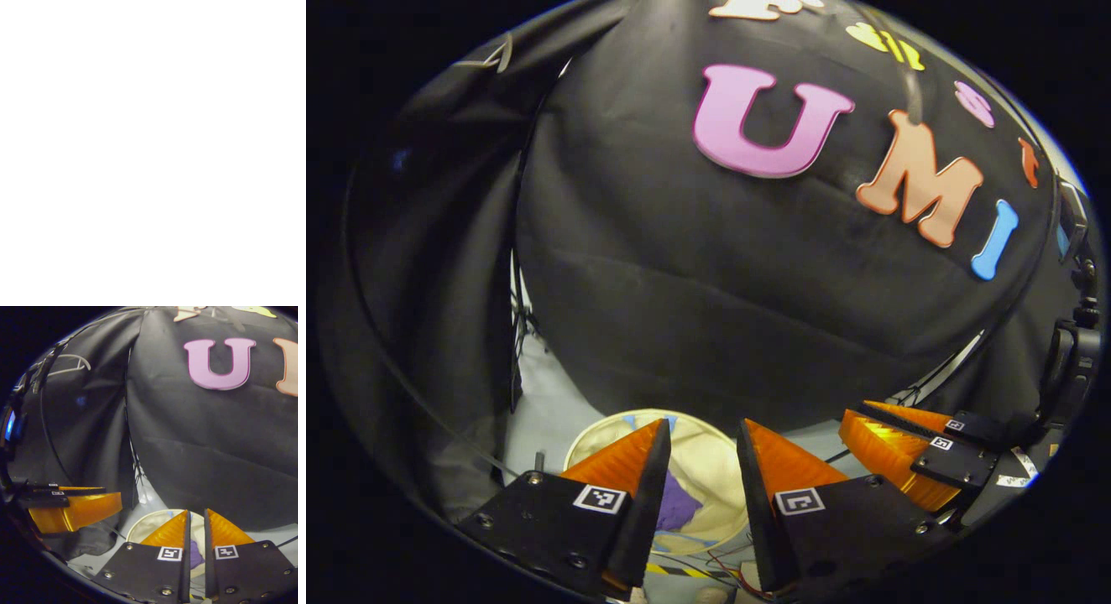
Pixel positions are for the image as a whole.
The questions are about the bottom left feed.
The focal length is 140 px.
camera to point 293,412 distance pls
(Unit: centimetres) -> I'd say 21.2 centimetres.
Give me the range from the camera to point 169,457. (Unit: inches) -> The camera is 25.3 inches from point 169,457.
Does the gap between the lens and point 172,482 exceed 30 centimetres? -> Yes
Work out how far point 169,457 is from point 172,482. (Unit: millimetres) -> Estimated: 176 millimetres.
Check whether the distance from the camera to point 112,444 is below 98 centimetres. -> Yes
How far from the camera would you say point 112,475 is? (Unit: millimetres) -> I'd estimate 737 millimetres.
